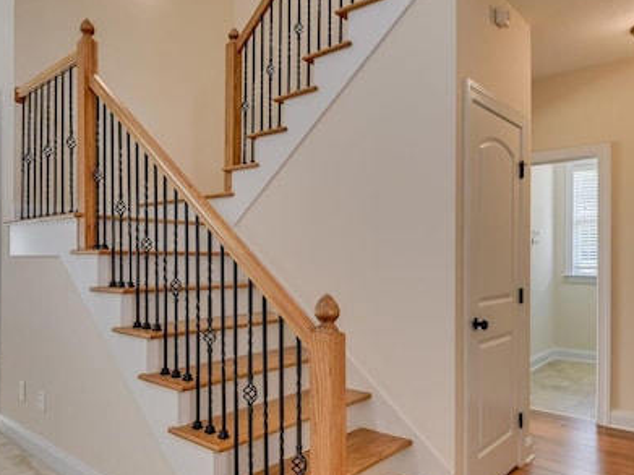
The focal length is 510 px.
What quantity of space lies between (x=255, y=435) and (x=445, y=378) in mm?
993

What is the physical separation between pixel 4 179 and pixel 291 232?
7.10 feet

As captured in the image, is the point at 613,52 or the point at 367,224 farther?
the point at 613,52

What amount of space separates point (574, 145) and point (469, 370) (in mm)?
2610

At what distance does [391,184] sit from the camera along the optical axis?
9.02 ft

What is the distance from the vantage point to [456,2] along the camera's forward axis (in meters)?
2.61

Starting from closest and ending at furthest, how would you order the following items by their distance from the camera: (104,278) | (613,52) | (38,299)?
(104,278) < (38,299) < (613,52)

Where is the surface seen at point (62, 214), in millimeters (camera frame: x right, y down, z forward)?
(-1516, -135, 2884)

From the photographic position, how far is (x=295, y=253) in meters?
3.14

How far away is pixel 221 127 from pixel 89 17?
1470 mm

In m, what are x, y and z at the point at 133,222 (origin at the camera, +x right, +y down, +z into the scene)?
(-1.28, -0.10, 3.42)

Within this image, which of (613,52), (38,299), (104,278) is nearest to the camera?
(104,278)

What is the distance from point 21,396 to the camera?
10.6 feet

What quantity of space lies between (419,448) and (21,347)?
8.67 ft

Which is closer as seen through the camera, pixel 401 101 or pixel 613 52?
pixel 401 101

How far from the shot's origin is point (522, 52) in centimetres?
336

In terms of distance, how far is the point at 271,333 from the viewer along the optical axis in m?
3.10

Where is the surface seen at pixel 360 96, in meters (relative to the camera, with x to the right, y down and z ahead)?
(0.23, -0.77, 2.89)

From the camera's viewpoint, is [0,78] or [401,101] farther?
[0,78]

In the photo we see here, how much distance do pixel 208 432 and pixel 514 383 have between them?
200 centimetres

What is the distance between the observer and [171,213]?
13.3ft

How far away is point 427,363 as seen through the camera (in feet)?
8.49

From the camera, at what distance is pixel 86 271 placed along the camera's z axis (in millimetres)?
2674
